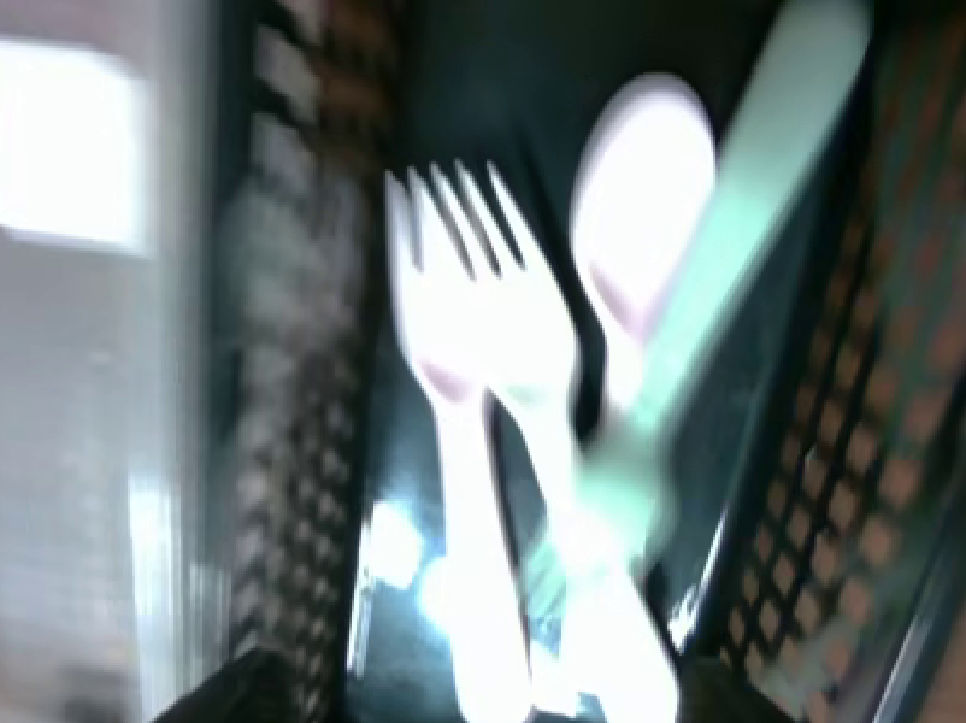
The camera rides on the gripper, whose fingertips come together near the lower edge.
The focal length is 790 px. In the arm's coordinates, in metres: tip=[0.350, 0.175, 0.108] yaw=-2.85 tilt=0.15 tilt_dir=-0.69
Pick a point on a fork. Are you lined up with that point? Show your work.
Fork: at (437, 297)
Where the gripper would land: (520, 437)
Offset right in the image ≈ -0.021 m
Offset up in the image ≈ 0.035 m
Image right, in the arm's axes = (cos(yaw), sin(yaw)) = (cos(-2.85), sin(-2.85)) = (-0.958, -0.287)
Image up, in the arm's axes = (-sin(yaw), cos(yaw)) = (0.287, -0.958)
Move = offset right × image right + offset up × image up = -0.021 × (-0.958, -0.287) + 0.035 × (0.287, -0.958) = (0.030, -0.028) m
New position = tip + move = (0.350, 0.175) + (0.030, -0.028) = (0.380, 0.147) m
Length of the move = √(0.030² + (-0.028)²) = 0.041 m
Lined up (within 0.02 m)? 0.041 ≥ 0.02, so no
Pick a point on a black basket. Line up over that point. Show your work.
Black basket: at (856, 350)
Where the gripper would land: (520, 437)
Offset right in the image ≈ 0.070 m
Offset up in the image ≈ 0.029 m
Image right, in the arm's axes = (cos(yaw), sin(yaw)) = (cos(-2.85), sin(-2.85)) = (-0.958, -0.287)
Image up, in the arm's axes = (-sin(yaw), cos(yaw)) = (0.287, -0.958)
Move = offset right × image right + offset up × image up = 0.070 × (-0.958, -0.287) + 0.029 × (0.287, -0.958) = (-0.059, -0.048) m
New position = tip + move = (0.350, 0.175) + (-0.059, -0.048) = (0.291, 0.127) m
Length of the move = √((-0.059)² + (-0.048)²) = 0.076 m
Lined up before the move (within 0.02 m)? 0.076 ≥ 0.02, so no
